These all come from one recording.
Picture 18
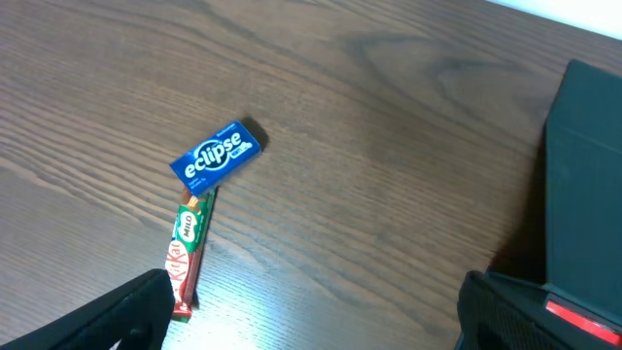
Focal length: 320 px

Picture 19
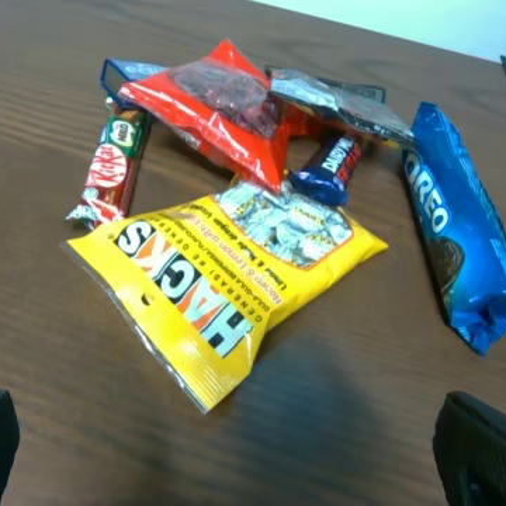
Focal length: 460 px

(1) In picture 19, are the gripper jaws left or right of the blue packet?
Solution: right
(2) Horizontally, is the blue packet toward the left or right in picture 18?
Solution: left
